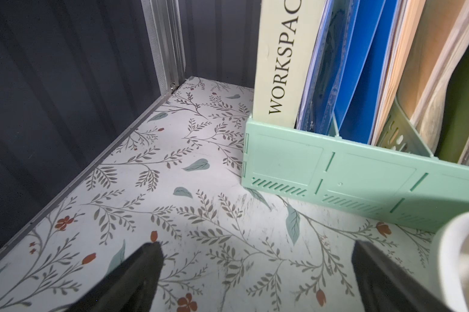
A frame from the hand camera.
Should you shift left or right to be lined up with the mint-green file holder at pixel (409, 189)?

right

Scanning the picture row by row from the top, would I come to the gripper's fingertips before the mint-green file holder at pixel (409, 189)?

no

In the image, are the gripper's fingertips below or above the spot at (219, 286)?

above

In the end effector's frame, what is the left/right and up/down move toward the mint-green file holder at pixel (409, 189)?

right: 5.7in, down: 1.6in

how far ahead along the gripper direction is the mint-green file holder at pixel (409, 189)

around 3.4in

